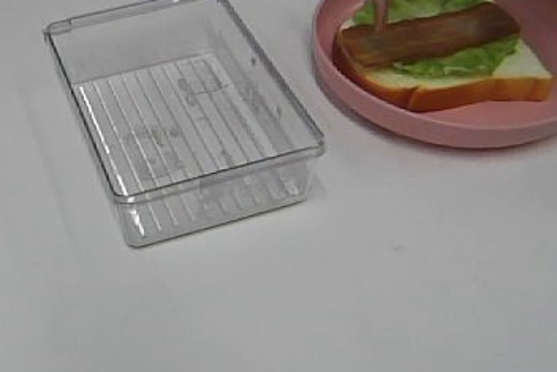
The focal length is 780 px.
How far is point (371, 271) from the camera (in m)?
0.458
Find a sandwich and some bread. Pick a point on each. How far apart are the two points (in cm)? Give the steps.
Sandwich: at (451, 49), depth ≈ 54.9 cm
Bread: at (521, 78), depth ≈ 53.6 cm
Difference across the image ≈ 4.8 cm
Depth difference = 54.9 - 53.6 = 1.3 cm
Distance = √(difference across the image² + depth difference²) = √(4.8² + 1.3²) = 5.0 cm
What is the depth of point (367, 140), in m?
0.535
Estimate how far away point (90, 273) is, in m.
0.464
